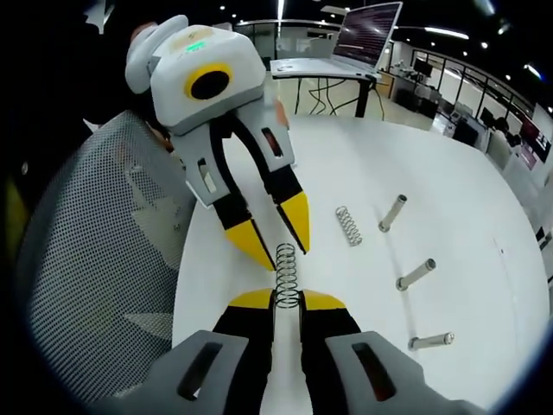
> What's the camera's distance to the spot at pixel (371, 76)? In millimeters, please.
297 mm.
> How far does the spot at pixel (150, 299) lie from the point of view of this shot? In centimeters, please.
15.4 cm.
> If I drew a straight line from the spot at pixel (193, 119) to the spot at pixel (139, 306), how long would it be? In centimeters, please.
20.0 cm.
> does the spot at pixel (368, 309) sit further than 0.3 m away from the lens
No.
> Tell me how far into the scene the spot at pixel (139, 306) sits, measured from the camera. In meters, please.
0.136 m.
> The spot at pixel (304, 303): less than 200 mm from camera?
Yes.
